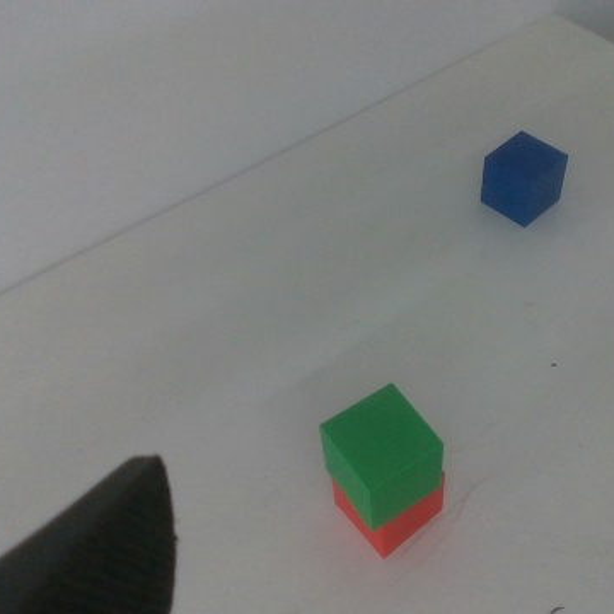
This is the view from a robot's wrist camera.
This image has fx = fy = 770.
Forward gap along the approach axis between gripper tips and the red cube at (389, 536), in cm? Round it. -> Roughly 28 cm.
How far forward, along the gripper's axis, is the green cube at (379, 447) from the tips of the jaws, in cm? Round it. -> About 26 cm along the axis.
